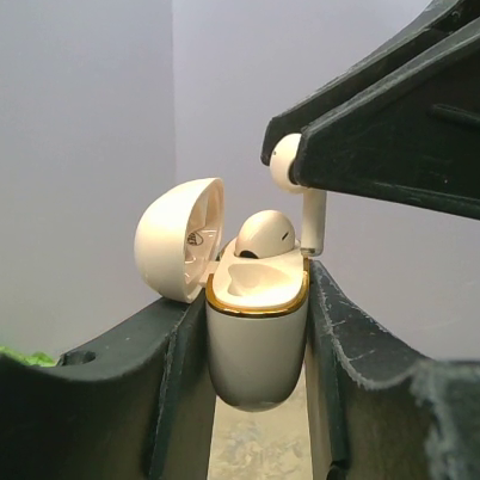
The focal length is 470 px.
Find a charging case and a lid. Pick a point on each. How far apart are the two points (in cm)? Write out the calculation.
Charging case: at (256, 297), depth: about 10.5 cm
Lid: at (179, 228), depth: about 9.8 cm
Gap in the image plane: about 2.2 cm
Depth gap = 10.5 - 9.8 = 0.7 cm
Distance = sqrt(gap in the image plane^2 + depth gap^2) = sqrt(2.2^2 + 0.7^2) = 2.3 cm
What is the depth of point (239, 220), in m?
0.881
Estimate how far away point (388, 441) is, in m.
0.042
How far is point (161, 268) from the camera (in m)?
0.098
